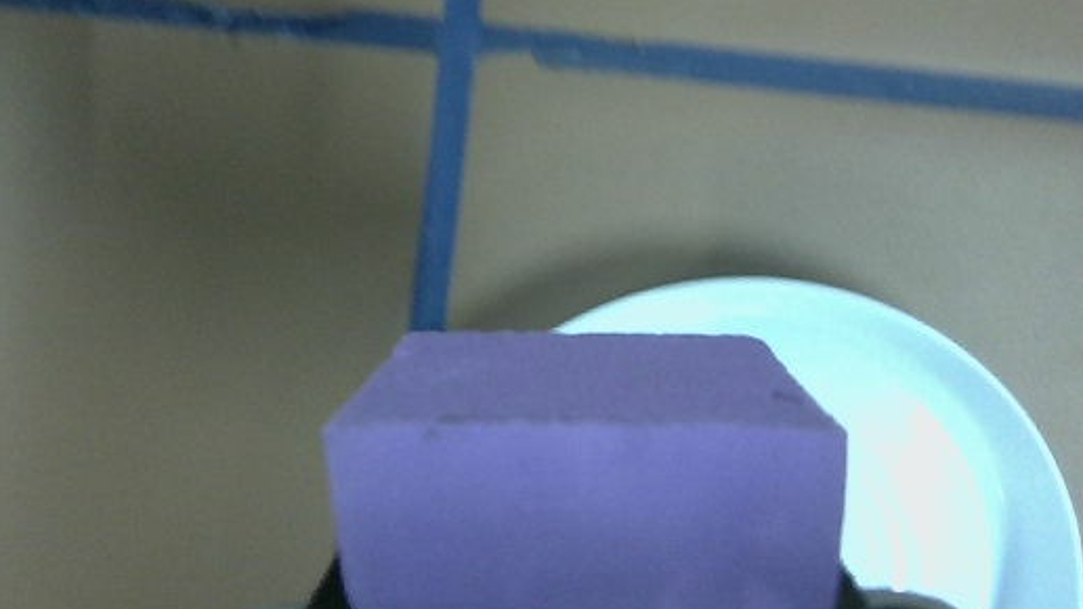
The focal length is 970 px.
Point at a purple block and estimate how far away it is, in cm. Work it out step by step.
Pixel: (574, 511)
Endpoints: (336, 511), (840, 511)
Span in pixels = 840 - 336 = 504 px
Physical span ≈ 6.0 cm
Distance from the camera = focal length × physical span / span in pixels = 970 × 6.0 / 504 = 11.5 cm
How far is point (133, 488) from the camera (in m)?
0.267
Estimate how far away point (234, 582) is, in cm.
27.1
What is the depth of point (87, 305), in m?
0.262
